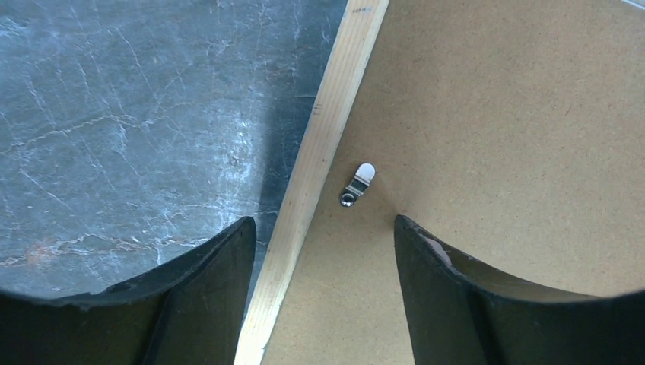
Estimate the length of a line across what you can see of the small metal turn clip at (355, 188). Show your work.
True span ≈ 2.3 cm
Edge pixels: (344, 206), (371, 164)
Apparent span = sqrt((371 - 344)^2 + (206 - 164)^2) = 50 px
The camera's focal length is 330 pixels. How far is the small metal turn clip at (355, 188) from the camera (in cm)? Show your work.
Distance from the camera = focal length * true span / apparent span = 330 * 2.3 / 50 = 15.2 cm
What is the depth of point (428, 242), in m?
0.11
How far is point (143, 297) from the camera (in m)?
0.06
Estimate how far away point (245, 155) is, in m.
0.15
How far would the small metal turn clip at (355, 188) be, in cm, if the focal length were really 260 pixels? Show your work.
Distance from the camera = focal length * true span / apparent span = 260 * 2.3 / 50 = 12.0 cm
